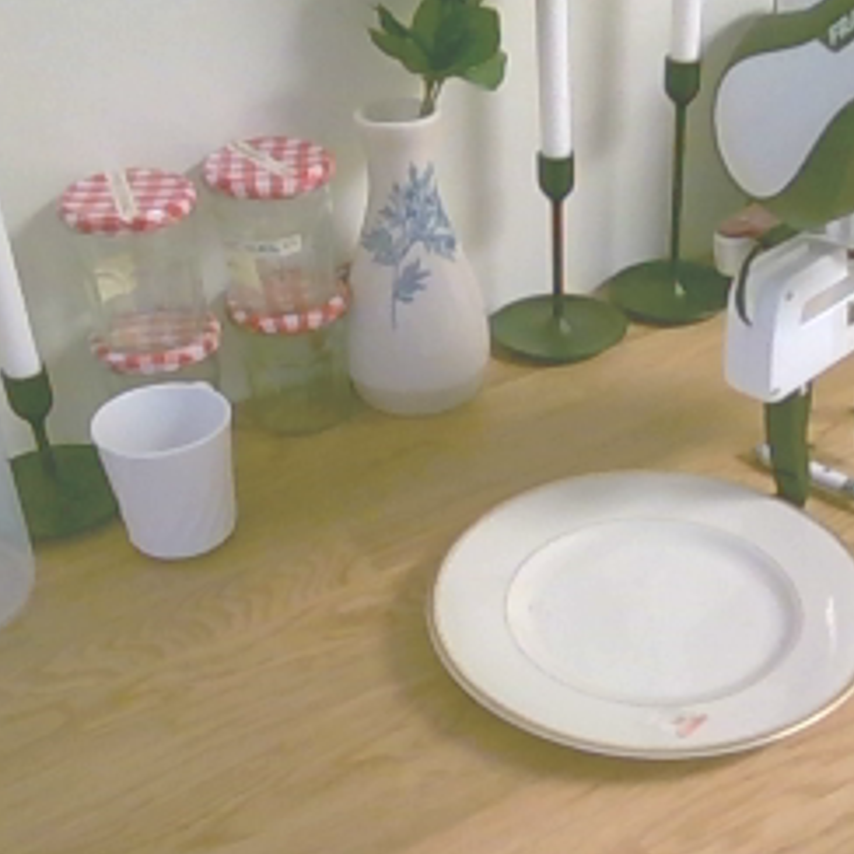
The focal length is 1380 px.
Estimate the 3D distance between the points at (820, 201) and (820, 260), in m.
0.139
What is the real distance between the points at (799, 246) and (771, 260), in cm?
2.6
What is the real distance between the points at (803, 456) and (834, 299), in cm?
10.0
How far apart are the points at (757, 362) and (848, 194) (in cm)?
15.2
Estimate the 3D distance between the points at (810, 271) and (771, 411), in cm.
10.1
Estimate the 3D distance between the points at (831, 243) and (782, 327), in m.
0.057
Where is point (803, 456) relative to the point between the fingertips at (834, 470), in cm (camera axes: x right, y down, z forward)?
-3.2, -0.5, -5.8
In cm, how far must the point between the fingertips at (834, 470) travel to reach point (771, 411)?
9.1
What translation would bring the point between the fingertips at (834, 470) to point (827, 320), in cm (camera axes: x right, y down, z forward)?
-2.8, -8.0, -10.8
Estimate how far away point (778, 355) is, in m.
0.771
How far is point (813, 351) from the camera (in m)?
0.796
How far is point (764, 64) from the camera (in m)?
0.622
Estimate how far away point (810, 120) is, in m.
0.608
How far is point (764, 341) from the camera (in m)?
0.763
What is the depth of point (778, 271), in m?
0.756
